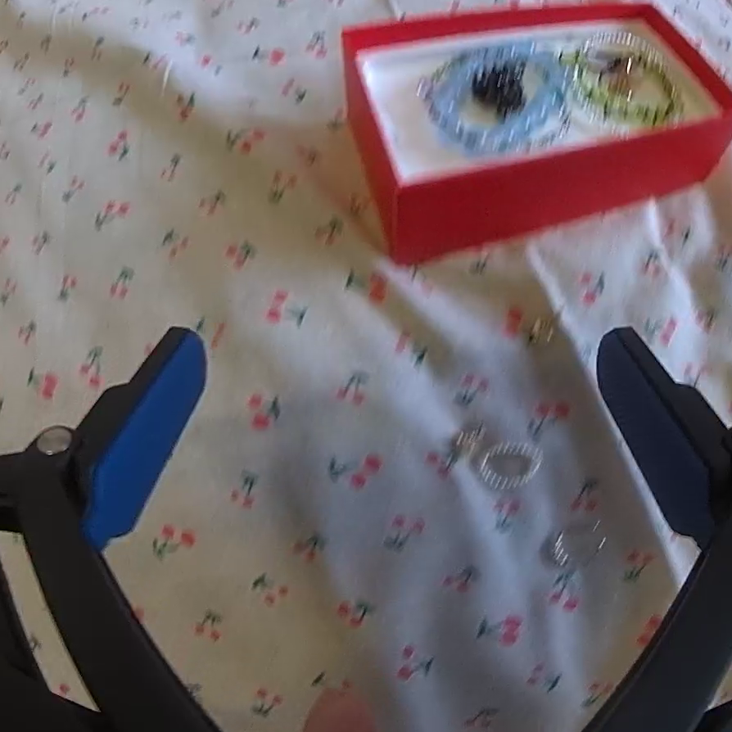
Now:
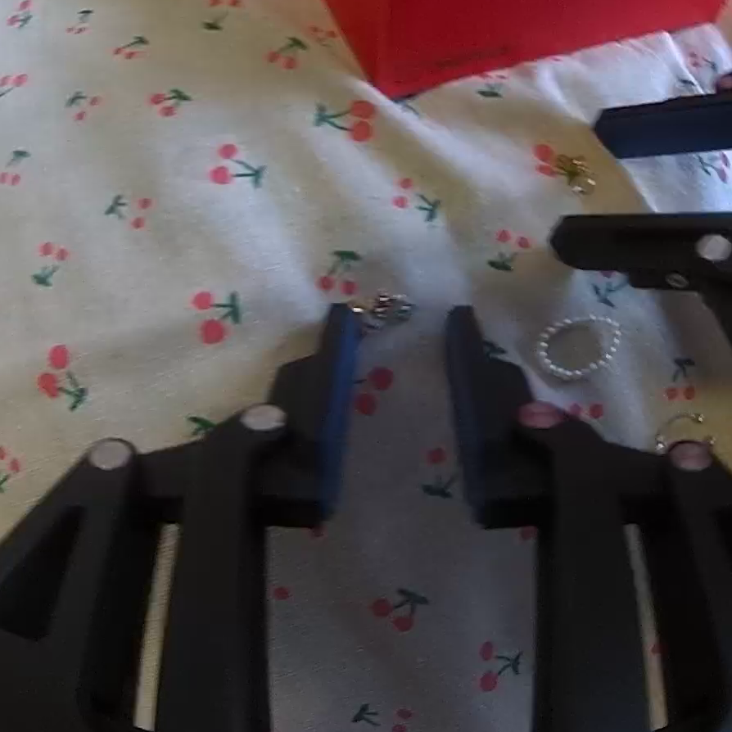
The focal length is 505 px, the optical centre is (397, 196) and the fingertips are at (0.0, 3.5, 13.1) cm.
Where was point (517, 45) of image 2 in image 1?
[507, 230]
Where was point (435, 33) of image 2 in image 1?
[436, 232]
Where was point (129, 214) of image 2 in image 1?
[209, 335]
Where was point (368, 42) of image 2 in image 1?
[389, 224]
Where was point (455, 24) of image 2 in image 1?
[452, 226]
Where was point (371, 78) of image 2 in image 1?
[390, 250]
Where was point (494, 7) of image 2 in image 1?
[485, 213]
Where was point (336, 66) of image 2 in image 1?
[364, 242]
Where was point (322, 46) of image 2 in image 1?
[355, 221]
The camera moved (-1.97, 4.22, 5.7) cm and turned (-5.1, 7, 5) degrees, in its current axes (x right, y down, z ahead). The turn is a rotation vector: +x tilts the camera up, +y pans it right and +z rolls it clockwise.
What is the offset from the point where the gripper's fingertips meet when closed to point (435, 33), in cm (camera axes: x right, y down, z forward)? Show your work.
In image 1: (436, 232)
Lens distortion: small
Corrected for the turn = (436, 232) rotated by (5.1, -7, -5) degrees = (375, 186)
Shift in y = 186 − 33 = 153 px
Pixels from centre = 186 − 196 = -10 px
Depth = (focal length × move down − pixels from centre × move ahead) ÷ shift = (505 × 4.22 − (-10) × 5.7) ÷ 153 = (2131.1 − (-57)) ÷ 153 = 2188.1 ÷ 153 = 14.3 cm
Right of the camera ≈ 1.1 cm
Down from the camera ≈ -4.8 cm
Offset = (right, down, depth) − fingertips = (1.1, -4.8, 14.3) − (0.0, 3.5, 13.1) = (1.1, -8.3, 1.2) cm
Between the fingers? no
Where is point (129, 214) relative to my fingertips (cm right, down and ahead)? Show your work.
In image 1: (209, 335)
Lens distortion: too large to triangulate
Depth ≈ 12.4 cm
Right of the camera ≈ -7.3 cm
Down from the camera ≈ 0.5 cm
Offset = (right, down, depth) − fingertips = (-7.3, 0.5, 12.4) − (0.0, 3.5, 13.1) = (-7.3, -3.0, -0.7) cm
Between the fingers? no
